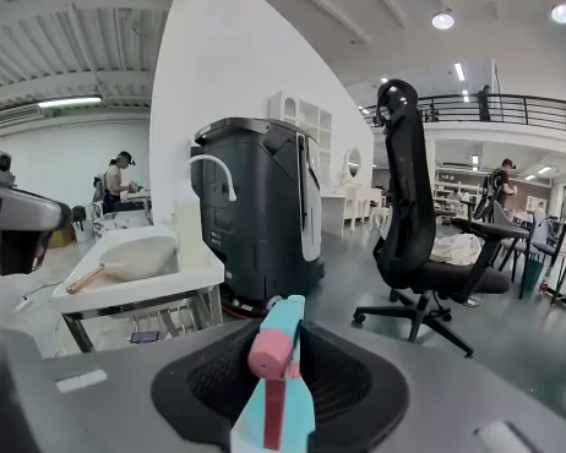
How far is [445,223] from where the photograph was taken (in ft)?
13.321

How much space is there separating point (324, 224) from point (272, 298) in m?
2.100

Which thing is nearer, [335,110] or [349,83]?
[335,110]

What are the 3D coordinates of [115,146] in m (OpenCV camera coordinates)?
(-3.580, -1.743, 3.003)

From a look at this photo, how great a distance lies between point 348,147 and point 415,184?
9.710 ft

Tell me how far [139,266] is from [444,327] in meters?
1.325

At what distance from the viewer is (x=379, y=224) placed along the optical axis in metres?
3.391

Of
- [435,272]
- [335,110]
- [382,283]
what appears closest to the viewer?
[435,272]

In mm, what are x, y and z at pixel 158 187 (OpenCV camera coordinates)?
(-737, -232, 973)

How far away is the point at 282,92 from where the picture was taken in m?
1.980

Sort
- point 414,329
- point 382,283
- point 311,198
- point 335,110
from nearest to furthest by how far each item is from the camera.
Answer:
point 414,329
point 311,198
point 382,283
point 335,110

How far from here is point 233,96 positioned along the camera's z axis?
5.634 ft

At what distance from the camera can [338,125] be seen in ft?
9.426

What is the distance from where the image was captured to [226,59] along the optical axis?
1.546 m

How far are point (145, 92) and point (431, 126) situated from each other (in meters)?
6.477

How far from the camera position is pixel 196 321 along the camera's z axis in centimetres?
100.6

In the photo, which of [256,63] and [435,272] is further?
[256,63]

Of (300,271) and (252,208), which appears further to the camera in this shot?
(300,271)

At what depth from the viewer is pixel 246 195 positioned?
863 mm

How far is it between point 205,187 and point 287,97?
176.0 cm

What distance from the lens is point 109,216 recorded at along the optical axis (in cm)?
127.4

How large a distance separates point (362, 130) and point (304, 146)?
3172 mm

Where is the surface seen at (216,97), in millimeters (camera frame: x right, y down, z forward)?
(-661, -1293, 1583)
